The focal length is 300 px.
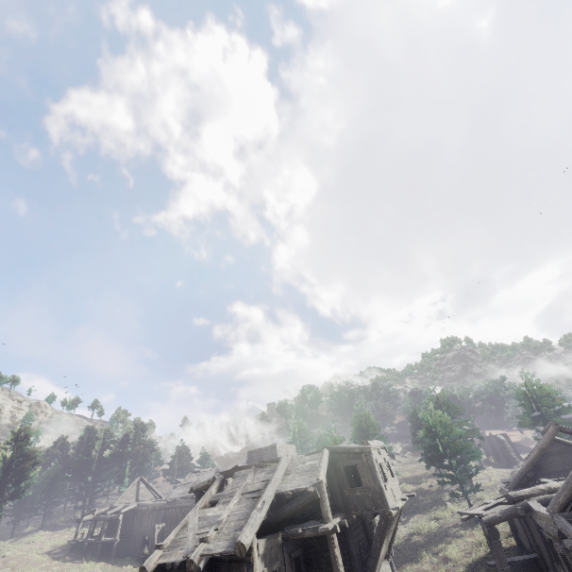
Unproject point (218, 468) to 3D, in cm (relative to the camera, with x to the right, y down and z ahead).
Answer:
(-935, 2544, 4122)

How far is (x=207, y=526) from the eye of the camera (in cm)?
1373

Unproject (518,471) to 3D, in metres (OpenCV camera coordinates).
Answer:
(14.97, 12.10, 19.64)

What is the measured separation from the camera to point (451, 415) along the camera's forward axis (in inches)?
1518

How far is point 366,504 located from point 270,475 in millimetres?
4984

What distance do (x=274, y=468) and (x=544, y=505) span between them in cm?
1357

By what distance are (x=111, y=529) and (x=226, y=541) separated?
38.9m

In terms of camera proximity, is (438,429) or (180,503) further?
(180,503)

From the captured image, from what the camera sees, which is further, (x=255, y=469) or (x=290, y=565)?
(x=255, y=469)

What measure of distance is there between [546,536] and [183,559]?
52.1 feet

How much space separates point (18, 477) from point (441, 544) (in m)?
45.6

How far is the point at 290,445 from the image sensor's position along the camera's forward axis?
39.3 m

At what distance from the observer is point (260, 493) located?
14.8m

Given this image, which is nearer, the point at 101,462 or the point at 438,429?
the point at 438,429

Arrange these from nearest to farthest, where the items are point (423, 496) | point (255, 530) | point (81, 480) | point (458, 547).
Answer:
point (255, 530) < point (458, 547) < point (423, 496) < point (81, 480)

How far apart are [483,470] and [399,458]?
24663 millimetres

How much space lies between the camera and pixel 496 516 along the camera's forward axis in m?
15.3

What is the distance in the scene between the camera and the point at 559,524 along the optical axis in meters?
11.3

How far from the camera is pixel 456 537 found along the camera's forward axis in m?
24.0

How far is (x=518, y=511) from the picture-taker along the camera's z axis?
1517cm

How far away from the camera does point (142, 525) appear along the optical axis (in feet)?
122

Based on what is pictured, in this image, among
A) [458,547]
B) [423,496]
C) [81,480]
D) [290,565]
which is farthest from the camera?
[81,480]

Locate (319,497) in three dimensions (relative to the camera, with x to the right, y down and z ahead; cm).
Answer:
(151, 976, 1373)
